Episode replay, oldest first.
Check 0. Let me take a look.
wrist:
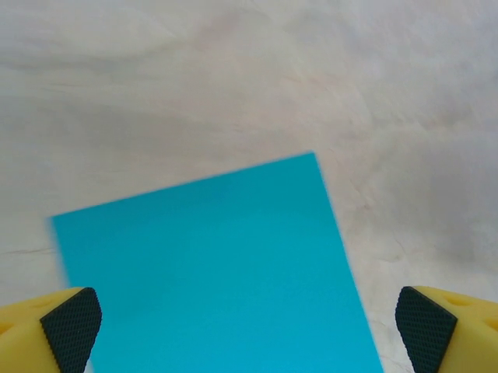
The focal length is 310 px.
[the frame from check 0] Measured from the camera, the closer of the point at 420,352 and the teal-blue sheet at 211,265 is the point at 420,352.
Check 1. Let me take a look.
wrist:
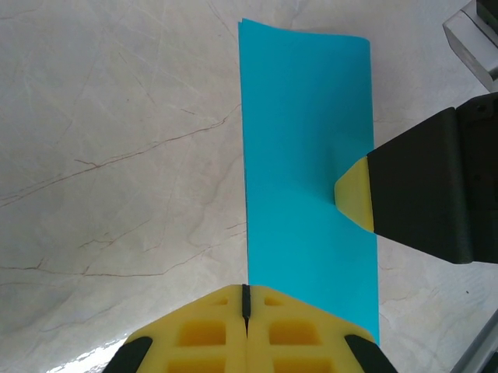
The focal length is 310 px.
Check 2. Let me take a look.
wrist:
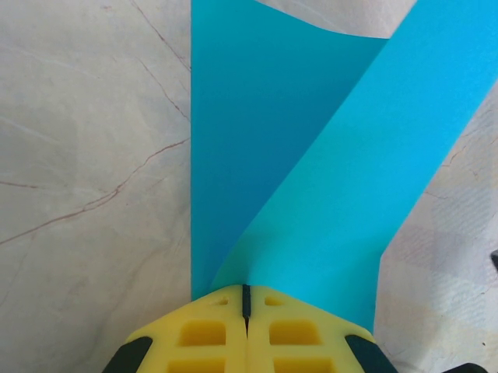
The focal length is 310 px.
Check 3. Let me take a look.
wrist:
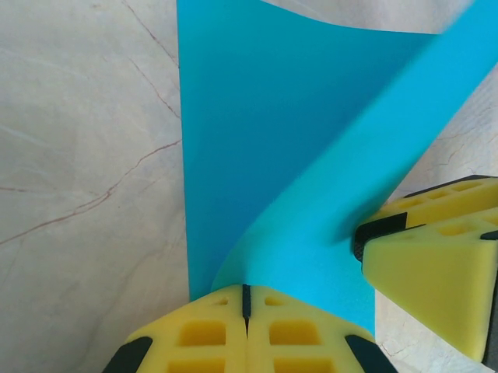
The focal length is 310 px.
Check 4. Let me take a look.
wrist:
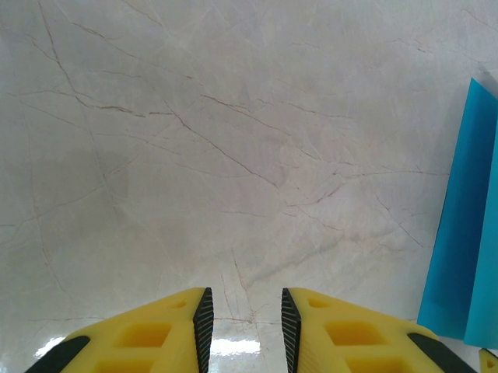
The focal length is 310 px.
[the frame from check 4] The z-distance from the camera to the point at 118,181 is 11.9 cm.
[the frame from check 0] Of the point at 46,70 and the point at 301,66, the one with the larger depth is the point at 301,66.
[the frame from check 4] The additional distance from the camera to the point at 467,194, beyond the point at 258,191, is 7.8 cm.
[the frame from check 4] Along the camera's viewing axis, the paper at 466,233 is 22.6 cm out.
